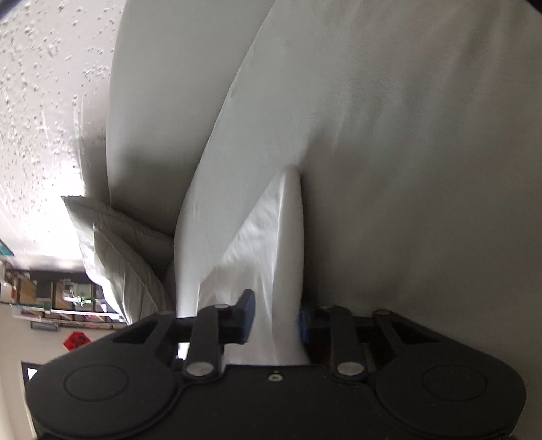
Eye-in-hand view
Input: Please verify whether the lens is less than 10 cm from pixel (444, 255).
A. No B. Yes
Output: B. Yes
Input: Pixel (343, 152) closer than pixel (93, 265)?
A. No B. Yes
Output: B. Yes
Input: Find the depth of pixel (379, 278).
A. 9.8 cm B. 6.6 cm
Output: A. 9.8 cm
